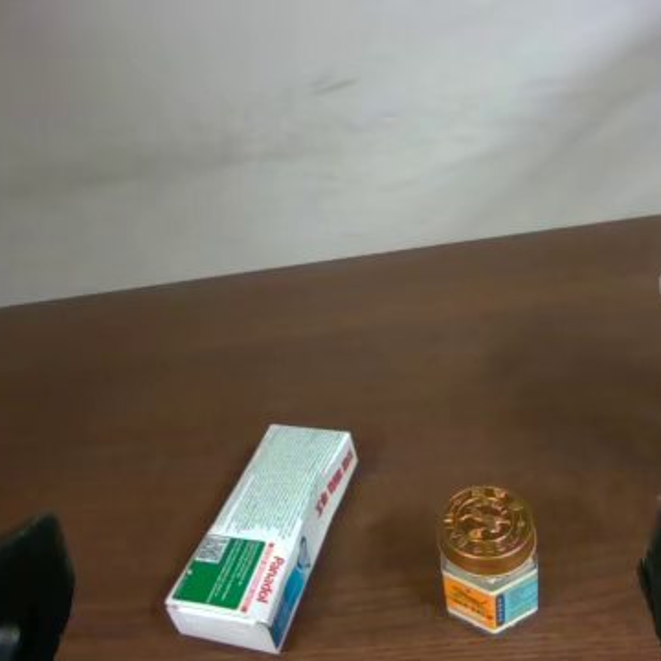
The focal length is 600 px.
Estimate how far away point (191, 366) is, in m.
0.484
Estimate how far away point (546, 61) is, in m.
0.535
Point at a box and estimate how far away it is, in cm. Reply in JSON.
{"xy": [234, 599], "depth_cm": 25.1}
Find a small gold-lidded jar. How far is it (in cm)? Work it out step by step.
Pixel: (485, 524)
Edges: (440, 562), (534, 557)
Span in pixels = sqrt((534 - 440)^2 + (562 - 557)^2) = 94 px
Real span: about 3.7 cm
Depth = focal length * real span / span in pixels = 600 * 3.7 / 94 = 23.6 cm
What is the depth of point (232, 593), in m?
0.254
